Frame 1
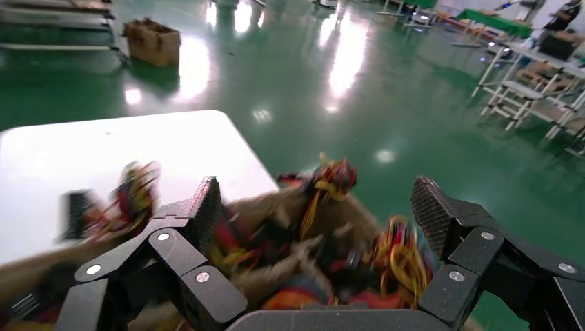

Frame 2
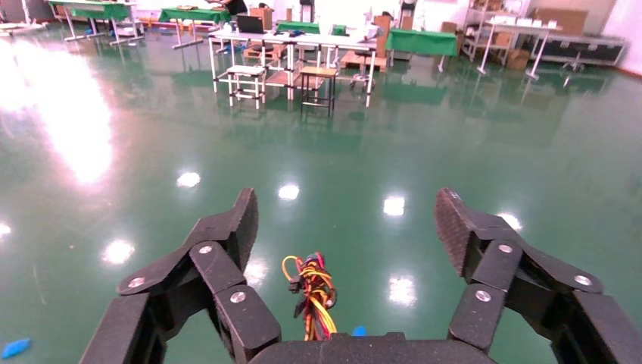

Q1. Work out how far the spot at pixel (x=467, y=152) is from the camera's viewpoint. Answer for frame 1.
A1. 261.2cm

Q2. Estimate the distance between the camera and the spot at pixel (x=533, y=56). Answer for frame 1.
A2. 326.9cm

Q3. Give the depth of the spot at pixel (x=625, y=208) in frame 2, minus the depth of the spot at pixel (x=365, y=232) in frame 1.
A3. 214.1cm

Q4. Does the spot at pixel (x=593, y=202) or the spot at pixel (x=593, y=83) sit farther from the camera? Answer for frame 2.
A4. the spot at pixel (x=593, y=83)

